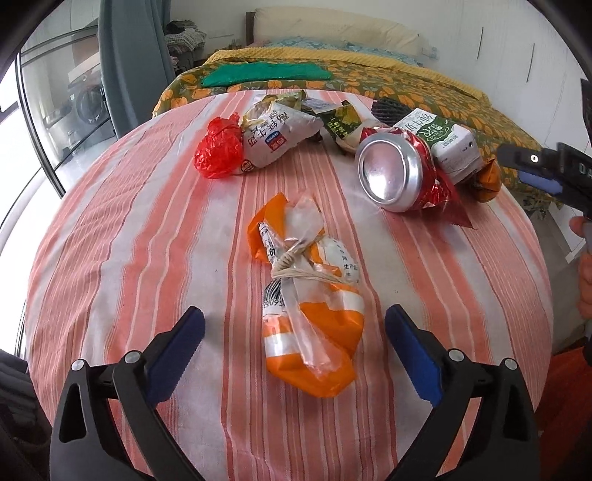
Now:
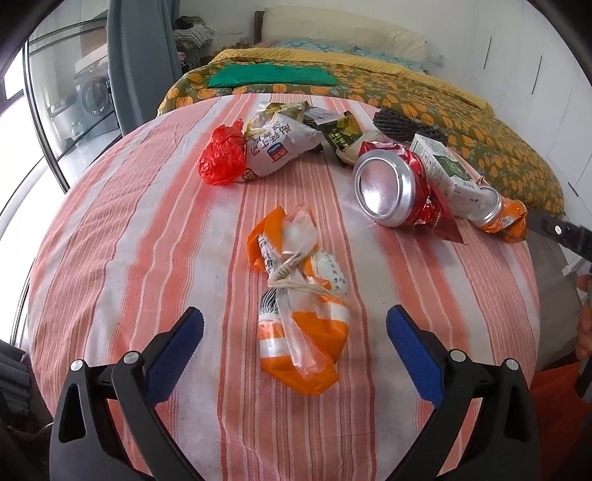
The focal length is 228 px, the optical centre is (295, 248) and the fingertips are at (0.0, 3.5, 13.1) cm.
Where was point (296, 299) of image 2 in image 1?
[304, 289]
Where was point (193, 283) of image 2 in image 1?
[191, 279]
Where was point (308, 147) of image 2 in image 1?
[307, 134]
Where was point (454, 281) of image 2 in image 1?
[467, 267]
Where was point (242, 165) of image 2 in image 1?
[240, 156]
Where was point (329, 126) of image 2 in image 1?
[327, 115]
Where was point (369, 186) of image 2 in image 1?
[373, 171]
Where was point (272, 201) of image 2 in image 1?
[273, 191]
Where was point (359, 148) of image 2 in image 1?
[360, 135]
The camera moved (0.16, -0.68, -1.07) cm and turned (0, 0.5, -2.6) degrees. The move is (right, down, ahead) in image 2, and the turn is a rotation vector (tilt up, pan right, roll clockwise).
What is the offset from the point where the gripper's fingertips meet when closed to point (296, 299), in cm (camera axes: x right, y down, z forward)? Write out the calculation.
Same point in image 1: (304, 289)
Lens distortion: too large to triangulate
Depth by eye ≈ 10.0 cm
Right of the camera = (x − centre x) × depth ÷ focal length = (296 − 295) × 10.0 ÷ 228 = 0.0 cm
Down from the camera = (y − centre y) × depth ÷ focal length = (299 − 248) × 10.0 ÷ 228 = 2.2 cm
From the fingertips = (right, down, depth) − fingertips = (0.0, 2.2, 10.0) − (0.0, 3.5, 13.1) = (0.0, -1.3, -3.1) cm
Between the fingers? no
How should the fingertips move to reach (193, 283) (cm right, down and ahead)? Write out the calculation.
Same point in image 1: (191, 279)
Lens distortion: small
Without the rotation = (191, 279) rotated by (0, -0.5, 2.6) degrees = (187, 274)
Parallax in y = 274 − 283 = -9 px, too small to triangulate
Depth by eye ≈ 13.9 cm
Right of the camera ≈ -6.7 cm
Down from the camera ≈ 2.4 cm
From the fingertips = (right, down, depth) − fingertips = (-6.7, 2.4, 13.9) − (0.0, 3.5, 13.1) = (-6.7, -1.1, 0.8) cm
Between the fingers? no
